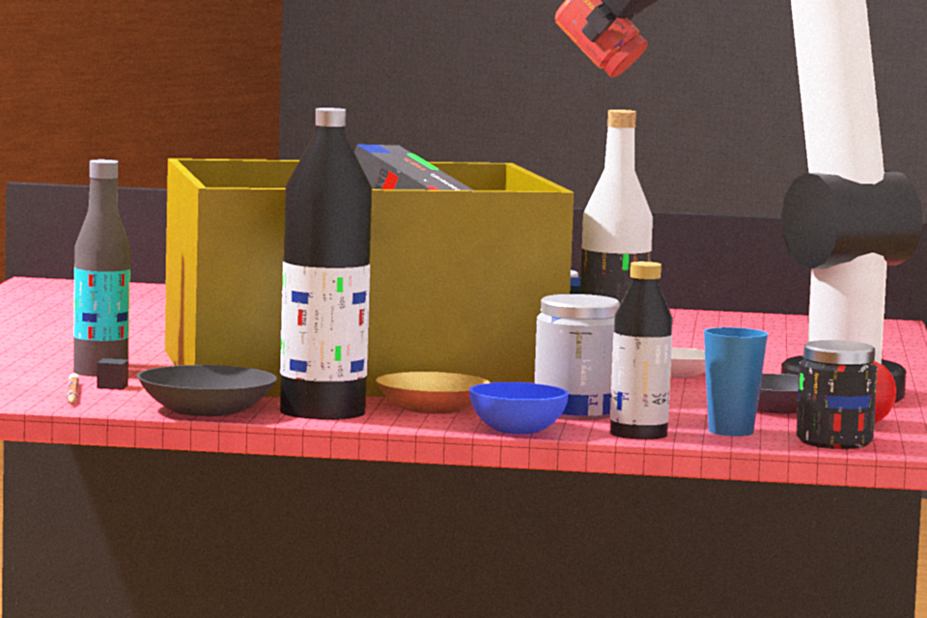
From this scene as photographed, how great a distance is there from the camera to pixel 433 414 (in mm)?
3007

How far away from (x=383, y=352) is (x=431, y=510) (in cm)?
81.1

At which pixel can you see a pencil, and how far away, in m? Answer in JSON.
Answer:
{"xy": [72, 388], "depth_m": 3.029}

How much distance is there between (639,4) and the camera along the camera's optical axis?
3523mm

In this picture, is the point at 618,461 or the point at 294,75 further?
the point at 294,75

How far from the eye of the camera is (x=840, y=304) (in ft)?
10.33

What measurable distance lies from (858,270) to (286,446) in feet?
2.18

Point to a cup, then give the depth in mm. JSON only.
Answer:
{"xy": [733, 378], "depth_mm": 2930}

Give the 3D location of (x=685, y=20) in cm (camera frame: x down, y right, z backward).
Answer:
(-68.9, 52.9, -698.5)

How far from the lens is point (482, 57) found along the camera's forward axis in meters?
7.35

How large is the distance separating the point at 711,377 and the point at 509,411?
8.40 inches

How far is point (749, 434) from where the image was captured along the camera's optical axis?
2952mm

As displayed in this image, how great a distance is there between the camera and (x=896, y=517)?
380.6 centimetres

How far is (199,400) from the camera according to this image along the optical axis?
9.589 ft

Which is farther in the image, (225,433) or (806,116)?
(806,116)

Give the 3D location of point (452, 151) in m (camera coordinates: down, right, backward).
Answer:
(-0.401, -0.028, -7.435)

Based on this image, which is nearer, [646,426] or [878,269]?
[646,426]

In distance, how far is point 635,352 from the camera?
289.8 cm

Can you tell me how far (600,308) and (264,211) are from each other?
1.199 ft
